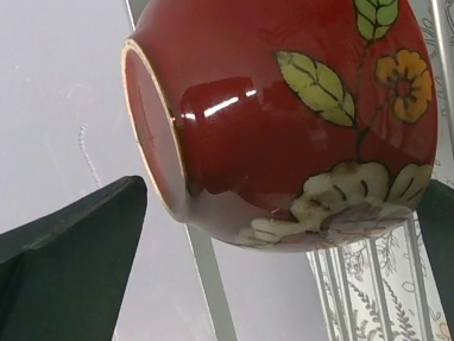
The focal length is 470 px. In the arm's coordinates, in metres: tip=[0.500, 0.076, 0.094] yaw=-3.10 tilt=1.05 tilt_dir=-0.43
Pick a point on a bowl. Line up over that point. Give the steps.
Bowl: pixel (279, 84)
Going straight down, the gripper lands at: (443, 129)
Offset right in the image ≈ 0.024 m, ignoring height (the point only appears left of the landing spot because of the viewpoint)
Offset up in the image ≈ 0.047 m
Image right, in the arm's axes = (cos(yaw), sin(yaw)) = (cos(-3.10), sin(-3.10)) = (-0.999, -0.042)
Image up, in the arm's axes = (-sin(yaw), cos(yaw)) = (0.042, -0.999)
Move = offset right * image right + offset up * image up = 0.024 * (-0.999, -0.042) + 0.047 * (0.042, -0.999) = (-0.022, -0.048) m
Goal = tip + move = (0.500, 0.076) + (-0.022, -0.048) = (0.478, 0.028) m
Length of the move = sqrt((-0.022)^2 + (-0.048)^2) = 0.053 m
Lined up to begin with (within 0.02 m)? 0.053 >= 0.02, so no
